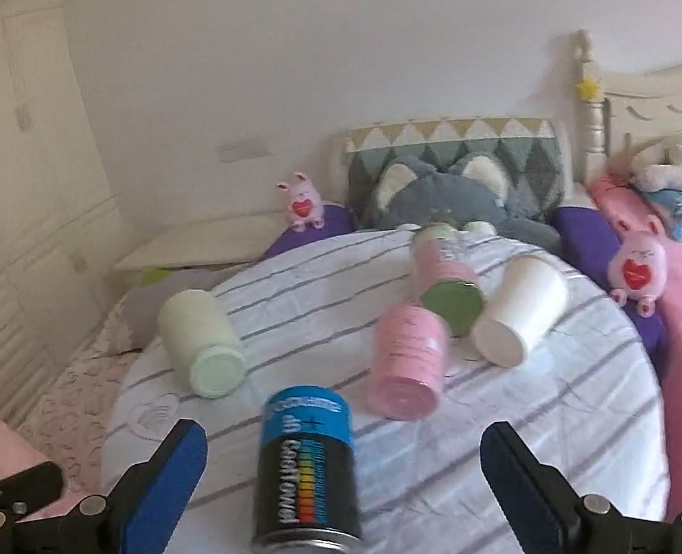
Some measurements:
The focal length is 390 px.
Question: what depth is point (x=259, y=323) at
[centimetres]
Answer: Somewhere near 44.5 centimetres.

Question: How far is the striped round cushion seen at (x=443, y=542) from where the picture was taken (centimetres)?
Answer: I'd estimate 18.5 centimetres.

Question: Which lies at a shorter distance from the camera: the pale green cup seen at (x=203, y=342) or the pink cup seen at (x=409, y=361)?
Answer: The pink cup.

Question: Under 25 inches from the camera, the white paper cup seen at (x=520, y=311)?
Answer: yes

